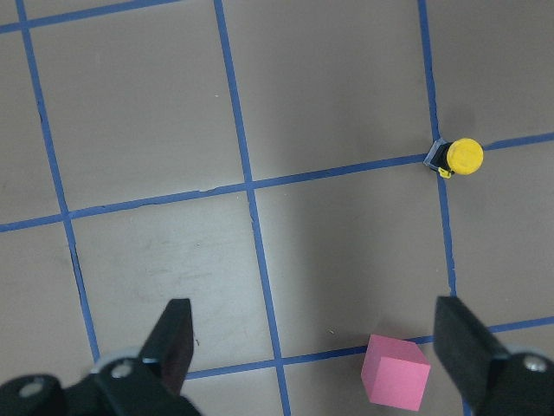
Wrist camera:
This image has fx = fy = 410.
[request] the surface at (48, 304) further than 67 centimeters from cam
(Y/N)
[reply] N
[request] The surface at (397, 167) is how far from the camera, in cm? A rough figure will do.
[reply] Close to 51 centimeters.
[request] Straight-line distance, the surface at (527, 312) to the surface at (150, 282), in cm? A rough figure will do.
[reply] Roughly 49 centimeters.
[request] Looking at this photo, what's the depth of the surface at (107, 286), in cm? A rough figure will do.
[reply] Around 53 centimeters.
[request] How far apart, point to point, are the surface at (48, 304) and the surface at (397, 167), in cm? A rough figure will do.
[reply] They're about 49 centimeters apart.
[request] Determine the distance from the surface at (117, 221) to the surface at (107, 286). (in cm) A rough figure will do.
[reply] Somewhere around 9 centimeters.
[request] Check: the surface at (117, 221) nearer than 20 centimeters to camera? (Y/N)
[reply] N
